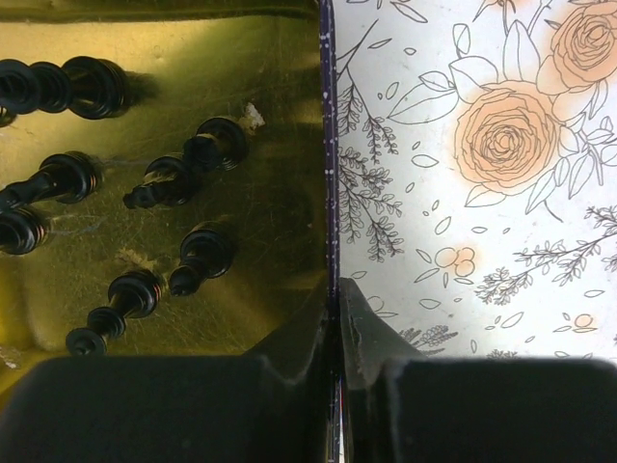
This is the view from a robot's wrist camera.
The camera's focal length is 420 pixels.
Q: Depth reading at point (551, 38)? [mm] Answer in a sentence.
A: The distance from the camera to point (551, 38) comes out to 136 mm.
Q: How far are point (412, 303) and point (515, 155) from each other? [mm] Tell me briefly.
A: The distance from point (412, 303) to point (515, 155) is 73 mm.
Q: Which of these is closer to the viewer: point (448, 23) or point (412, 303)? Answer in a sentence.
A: Looking at point (448, 23) and point (412, 303), what sits nearer the lens is point (448, 23).
